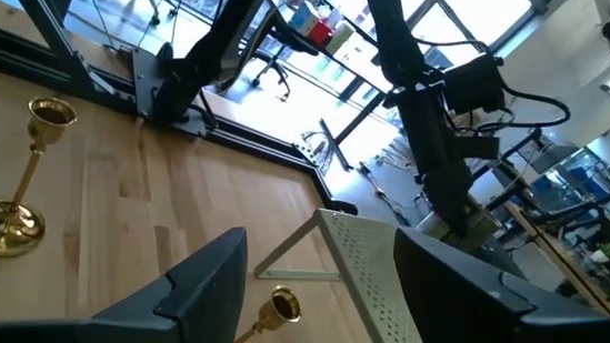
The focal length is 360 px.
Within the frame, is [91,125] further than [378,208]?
No

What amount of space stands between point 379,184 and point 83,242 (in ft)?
11.440

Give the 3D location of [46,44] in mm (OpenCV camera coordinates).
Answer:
(-404, -197, 545)

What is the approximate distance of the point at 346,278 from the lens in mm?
408

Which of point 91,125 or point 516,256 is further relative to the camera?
point 516,256

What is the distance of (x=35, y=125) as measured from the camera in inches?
10.65

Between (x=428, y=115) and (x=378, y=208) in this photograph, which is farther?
(x=378, y=208)

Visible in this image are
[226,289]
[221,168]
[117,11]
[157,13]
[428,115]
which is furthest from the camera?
[157,13]

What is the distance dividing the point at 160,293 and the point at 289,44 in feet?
8.837

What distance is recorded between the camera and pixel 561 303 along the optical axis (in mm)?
63

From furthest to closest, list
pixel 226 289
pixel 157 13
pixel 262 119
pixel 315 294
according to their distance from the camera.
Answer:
pixel 157 13, pixel 262 119, pixel 315 294, pixel 226 289

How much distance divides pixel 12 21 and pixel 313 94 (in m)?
3.728

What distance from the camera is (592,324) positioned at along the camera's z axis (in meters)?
0.046

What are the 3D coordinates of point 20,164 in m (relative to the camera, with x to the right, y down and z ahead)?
(-0.325, -0.008, 0.396)

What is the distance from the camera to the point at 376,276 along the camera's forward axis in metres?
0.441

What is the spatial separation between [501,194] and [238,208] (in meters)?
3.386

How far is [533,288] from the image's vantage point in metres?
0.069

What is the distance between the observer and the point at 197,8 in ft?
10.971

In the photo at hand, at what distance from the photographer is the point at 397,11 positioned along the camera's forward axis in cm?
47.4

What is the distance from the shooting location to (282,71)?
3.769m

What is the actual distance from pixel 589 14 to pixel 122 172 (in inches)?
217.68

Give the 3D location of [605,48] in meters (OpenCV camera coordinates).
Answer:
(3.526, -1.450, 4.328)
